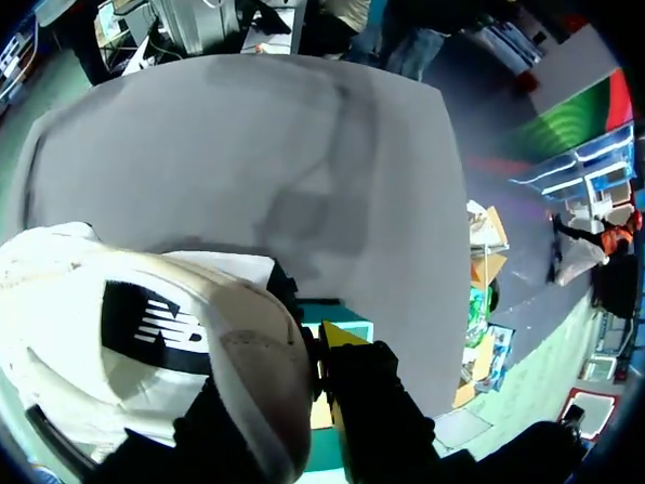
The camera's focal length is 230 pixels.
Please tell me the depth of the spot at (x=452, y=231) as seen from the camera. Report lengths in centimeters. 49.9 cm.
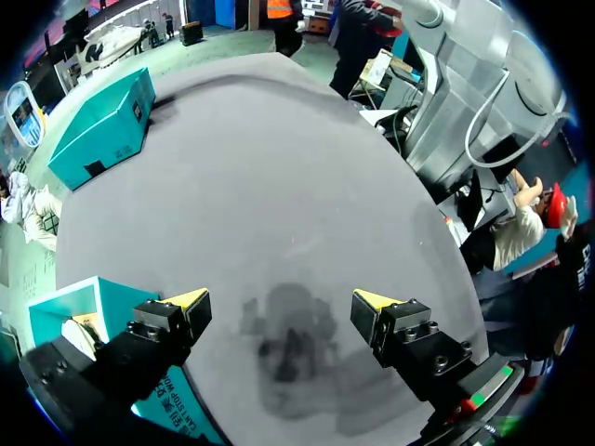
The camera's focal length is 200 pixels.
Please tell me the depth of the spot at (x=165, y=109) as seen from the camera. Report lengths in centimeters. 46.0 cm.
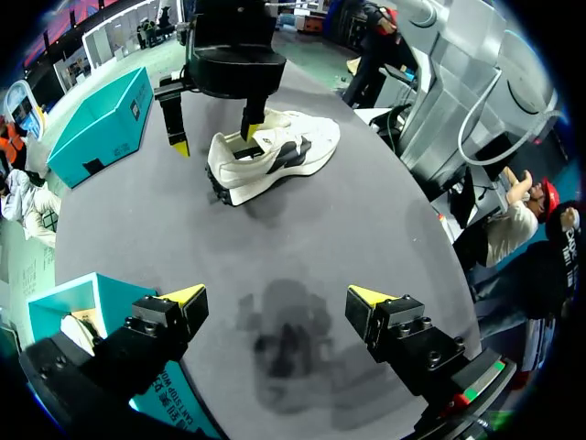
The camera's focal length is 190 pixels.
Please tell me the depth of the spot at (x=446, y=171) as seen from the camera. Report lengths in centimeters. 59.1 cm.
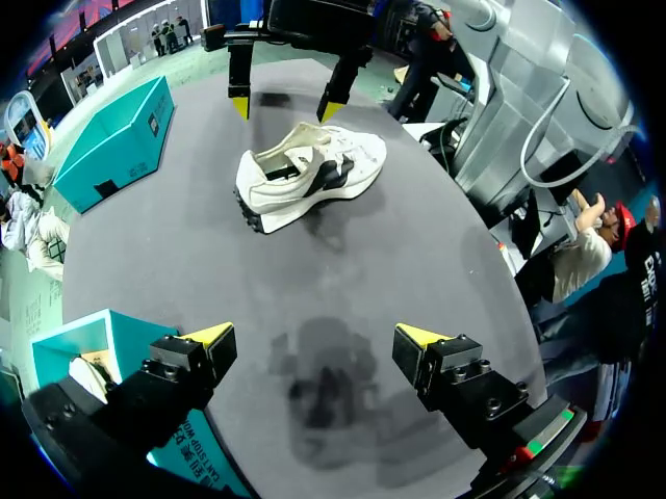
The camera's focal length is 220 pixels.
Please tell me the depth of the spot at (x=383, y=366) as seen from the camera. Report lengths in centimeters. 26.2 cm.
